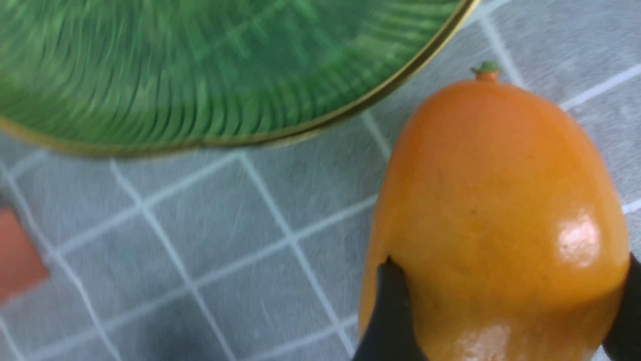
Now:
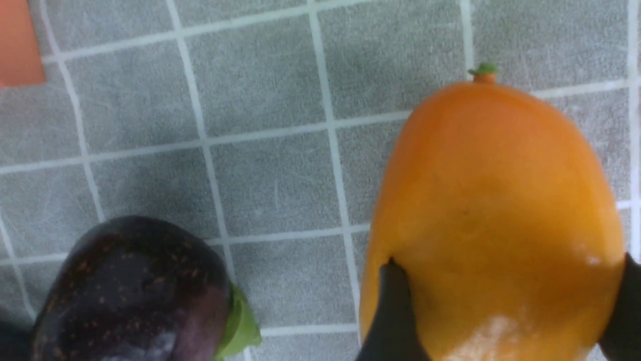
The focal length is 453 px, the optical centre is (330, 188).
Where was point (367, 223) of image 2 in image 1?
[352, 314]
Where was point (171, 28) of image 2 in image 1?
[134, 203]
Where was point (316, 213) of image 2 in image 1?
[305, 318]
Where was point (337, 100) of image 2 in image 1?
[288, 218]
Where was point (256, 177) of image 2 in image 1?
[244, 302]
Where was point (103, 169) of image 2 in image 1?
[117, 333]
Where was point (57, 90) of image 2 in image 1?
[61, 279]
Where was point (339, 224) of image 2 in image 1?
[328, 322]
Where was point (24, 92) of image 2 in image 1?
[36, 289]
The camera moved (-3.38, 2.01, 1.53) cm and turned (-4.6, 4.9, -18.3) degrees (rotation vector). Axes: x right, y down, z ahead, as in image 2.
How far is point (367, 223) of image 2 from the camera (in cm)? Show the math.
Match in image 1: (352, 314)
Lens distortion: small
Without the rotation = (352, 314) rotated by (4.6, -4.9, 18.3) degrees = (279, 271)
Parallax in x = 279 - 367 = -88 px
Pixels from centre = 279 - 330 = -51 px
Depth = (focal length * move right - pixels from centre * move ahead) / parallax = (453 * (-3.38) - (-51) * 1.53) / (-88) = (-1531.14 - (-78.03)) / (-88) = -1453.11 / (-88) = 16.5 cm
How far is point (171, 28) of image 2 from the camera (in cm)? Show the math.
Match in image 1: (134, 203)
Lens distortion: small
Without the rotation = (134, 203) rotated by (4.6, -4.9, 18.3) degrees = (97, 95)
Parallax in x = 97 - 171 = -74 px
Pixels from centre = 97 - 330 = -233 px
Depth = (focal length * move right - pixels from centre * move ahead) / parallax = (453 * (-3.38) - (-233) * 1.53) / (-74) = (-1531.14 - (-356.49)) / (-74) = -1174.65 / (-74) = 15.9 cm
